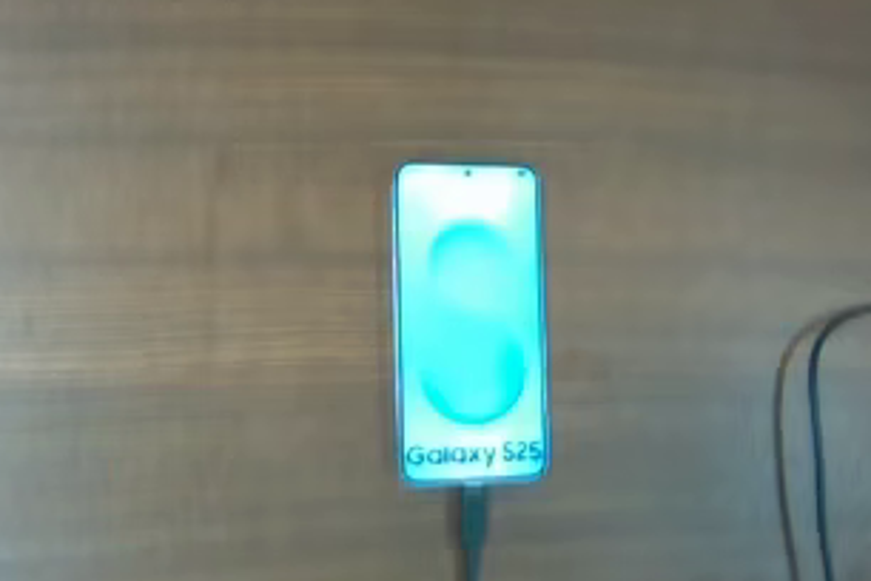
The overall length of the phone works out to 14.7 cm.
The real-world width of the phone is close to 7.1 cm.
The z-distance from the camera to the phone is 42.5 cm.
